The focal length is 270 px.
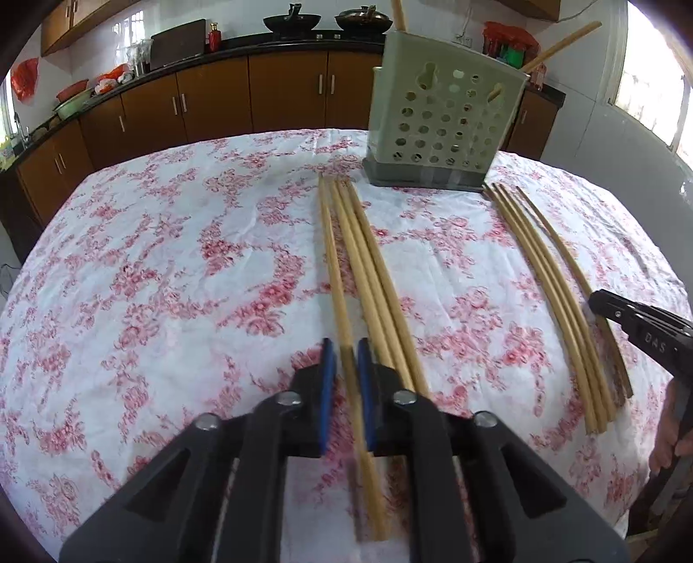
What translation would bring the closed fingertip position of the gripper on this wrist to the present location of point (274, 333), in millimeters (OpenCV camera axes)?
(-36, -9, 2)

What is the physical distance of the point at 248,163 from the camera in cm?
24.7

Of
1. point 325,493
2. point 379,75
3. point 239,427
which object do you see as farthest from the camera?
point 379,75

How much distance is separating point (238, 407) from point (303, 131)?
32.5 centimetres

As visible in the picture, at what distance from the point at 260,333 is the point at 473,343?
117 mm

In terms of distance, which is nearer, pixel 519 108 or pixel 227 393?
pixel 227 393

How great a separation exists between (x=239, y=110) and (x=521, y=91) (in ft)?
4.28

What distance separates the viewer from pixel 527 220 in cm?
21.3

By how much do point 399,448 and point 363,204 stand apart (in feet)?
0.60

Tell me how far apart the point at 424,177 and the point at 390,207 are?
5.5 cm

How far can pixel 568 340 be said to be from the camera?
13.4 centimetres

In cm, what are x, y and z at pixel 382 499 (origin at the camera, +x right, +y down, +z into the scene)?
(1.6, 9.2, 8.4)

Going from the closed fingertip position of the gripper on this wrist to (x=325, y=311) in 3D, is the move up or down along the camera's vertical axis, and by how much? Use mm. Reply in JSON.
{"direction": "up", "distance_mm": 19}

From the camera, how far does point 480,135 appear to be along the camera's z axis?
0.635 ft

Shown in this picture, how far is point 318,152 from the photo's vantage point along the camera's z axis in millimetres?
266

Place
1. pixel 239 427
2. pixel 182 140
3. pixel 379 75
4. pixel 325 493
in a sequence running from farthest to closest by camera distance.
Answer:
1. pixel 182 140
2. pixel 379 75
3. pixel 325 493
4. pixel 239 427

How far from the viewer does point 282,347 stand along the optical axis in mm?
128

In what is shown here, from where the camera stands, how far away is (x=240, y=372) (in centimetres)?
11.8

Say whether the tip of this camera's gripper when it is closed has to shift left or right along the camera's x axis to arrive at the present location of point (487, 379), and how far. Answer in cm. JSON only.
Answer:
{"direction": "right", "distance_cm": 7.7}

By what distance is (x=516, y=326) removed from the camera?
0.14m

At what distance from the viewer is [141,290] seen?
0.14m

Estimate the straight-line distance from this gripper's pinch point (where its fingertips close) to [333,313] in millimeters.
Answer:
23

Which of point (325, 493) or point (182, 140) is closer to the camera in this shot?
point (325, 493)

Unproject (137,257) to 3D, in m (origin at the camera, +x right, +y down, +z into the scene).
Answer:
(-0.158, -0.019, 0.158)

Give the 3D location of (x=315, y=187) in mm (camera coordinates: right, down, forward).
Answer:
(-25, -83, 220)

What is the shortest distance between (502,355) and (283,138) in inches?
12.67
